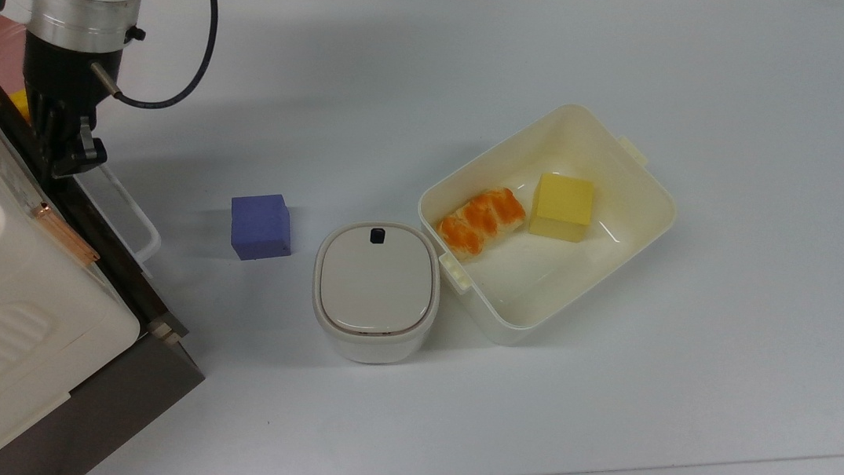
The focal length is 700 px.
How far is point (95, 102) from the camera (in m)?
0.595
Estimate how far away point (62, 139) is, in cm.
61.7
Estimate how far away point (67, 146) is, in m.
0.634
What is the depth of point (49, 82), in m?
0.570
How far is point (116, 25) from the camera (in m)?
0.552
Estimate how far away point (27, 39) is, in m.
0.564
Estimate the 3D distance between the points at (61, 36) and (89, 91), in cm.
5.8
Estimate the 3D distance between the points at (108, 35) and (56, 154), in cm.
14.6
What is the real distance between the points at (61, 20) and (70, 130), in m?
0.107
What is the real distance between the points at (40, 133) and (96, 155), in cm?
7.4
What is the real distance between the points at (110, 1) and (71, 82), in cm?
8.2
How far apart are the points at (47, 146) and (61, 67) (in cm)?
11.5
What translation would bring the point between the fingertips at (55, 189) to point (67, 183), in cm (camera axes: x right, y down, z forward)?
1.8, -0.6, -1.3
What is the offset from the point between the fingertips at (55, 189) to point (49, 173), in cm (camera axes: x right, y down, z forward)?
0.7, -1.5, -2.6
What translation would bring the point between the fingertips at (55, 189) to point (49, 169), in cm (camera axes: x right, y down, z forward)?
0.8, -1.8, -2.8
